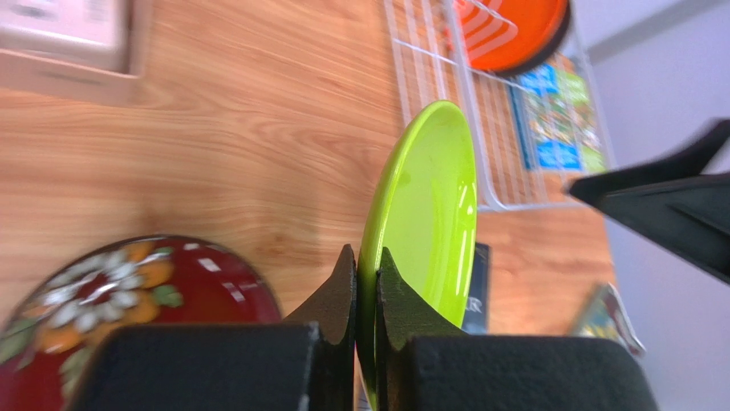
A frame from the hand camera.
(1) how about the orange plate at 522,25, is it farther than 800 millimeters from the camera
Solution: nope
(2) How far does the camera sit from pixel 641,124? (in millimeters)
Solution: Maybe 742 millimeters.
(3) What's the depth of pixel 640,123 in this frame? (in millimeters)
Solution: I'd estimate 742 millimeters.
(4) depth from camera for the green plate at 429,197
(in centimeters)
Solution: Close to 20.2 centimeters.
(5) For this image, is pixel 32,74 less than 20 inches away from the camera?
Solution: yep
